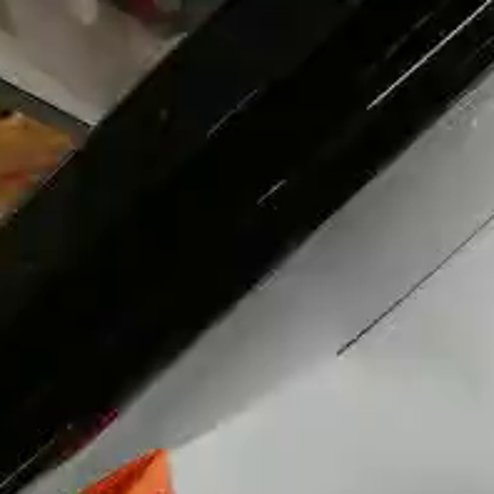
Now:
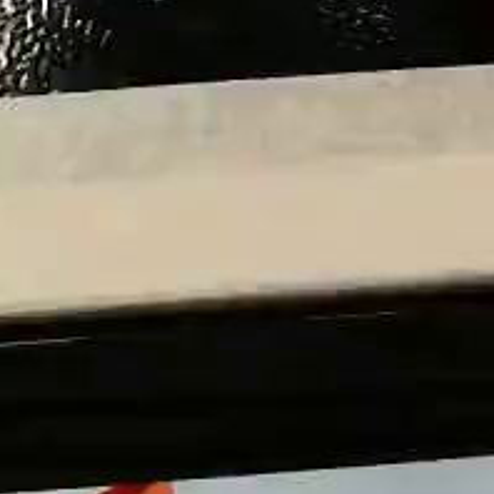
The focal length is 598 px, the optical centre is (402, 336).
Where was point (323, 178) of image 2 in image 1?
out of view
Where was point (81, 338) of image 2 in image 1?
moved
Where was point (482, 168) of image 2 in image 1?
out of view
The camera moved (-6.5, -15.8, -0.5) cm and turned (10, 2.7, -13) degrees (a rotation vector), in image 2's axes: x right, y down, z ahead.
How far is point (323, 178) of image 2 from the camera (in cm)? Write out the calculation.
Match in image 1: out of view, so can't triangulate
Depth by eye ≈ 13.3 cm
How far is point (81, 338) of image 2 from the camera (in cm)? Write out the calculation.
Match in image 1: it moved, so can't triangulate
Depth by eye ≈ 13.8 cm
